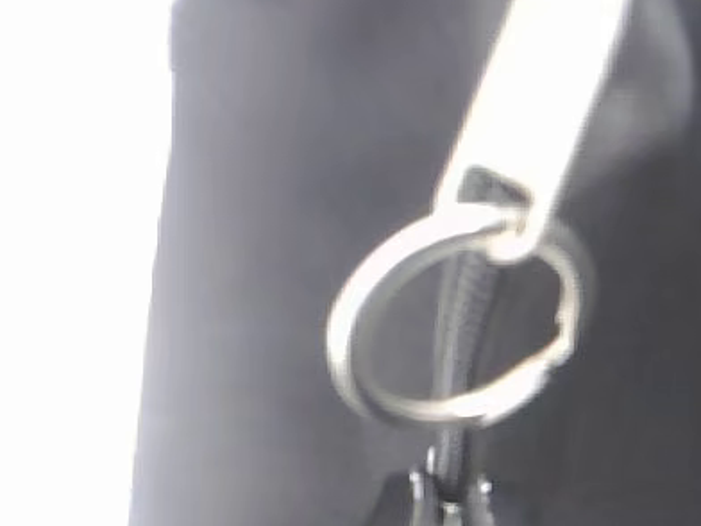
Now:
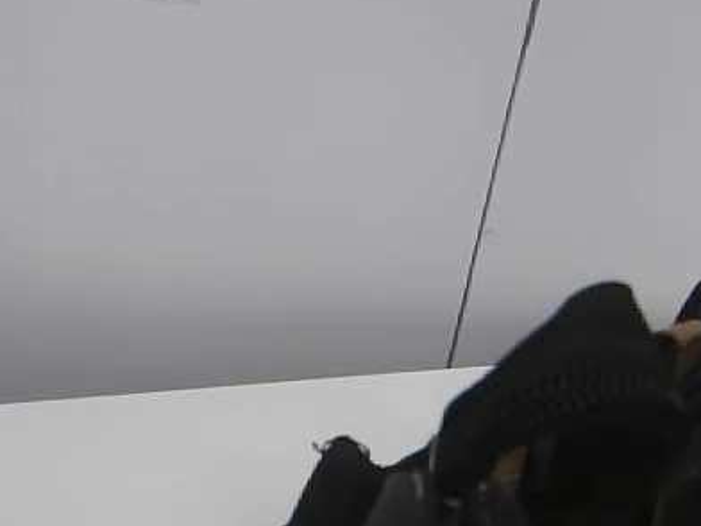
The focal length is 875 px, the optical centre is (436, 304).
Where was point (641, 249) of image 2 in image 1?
out of view
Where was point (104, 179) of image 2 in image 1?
out of view
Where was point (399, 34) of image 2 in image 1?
out of view
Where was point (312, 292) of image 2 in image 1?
out of view
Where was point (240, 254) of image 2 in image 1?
out of view
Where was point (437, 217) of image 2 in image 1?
out of view
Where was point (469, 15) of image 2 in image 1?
out of view
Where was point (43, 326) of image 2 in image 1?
out of view
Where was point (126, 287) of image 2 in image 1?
out of view
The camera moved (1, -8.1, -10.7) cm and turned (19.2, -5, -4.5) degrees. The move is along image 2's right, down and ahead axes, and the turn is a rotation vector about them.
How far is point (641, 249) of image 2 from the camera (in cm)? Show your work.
Same point in image 1: out of view, so can't triangulate
Depth ≈ 80.1 cm
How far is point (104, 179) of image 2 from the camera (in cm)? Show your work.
Same point in image 1: out of view, so can't triangulate
Depth ≈ 56.5 cm
